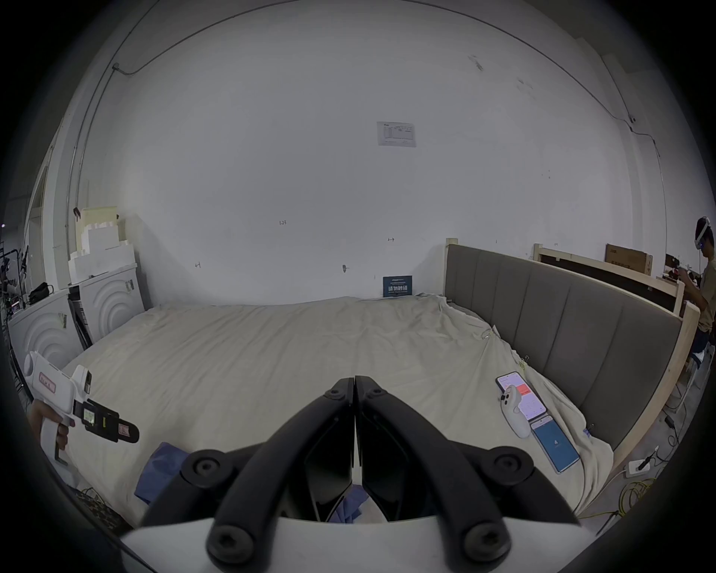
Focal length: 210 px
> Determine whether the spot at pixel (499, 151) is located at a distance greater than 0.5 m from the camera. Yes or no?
Yes.
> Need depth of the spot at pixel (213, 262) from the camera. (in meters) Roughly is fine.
1.15 m, roughly.
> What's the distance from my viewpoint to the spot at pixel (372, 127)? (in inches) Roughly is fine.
Its depth is about 39 in.
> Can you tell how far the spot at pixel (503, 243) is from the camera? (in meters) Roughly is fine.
Around 1.22 m.
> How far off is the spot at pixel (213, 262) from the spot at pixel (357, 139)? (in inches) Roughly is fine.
About 45 in, straight-line.
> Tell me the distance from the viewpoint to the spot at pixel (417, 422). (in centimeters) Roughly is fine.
I'd estimate 6 cm.
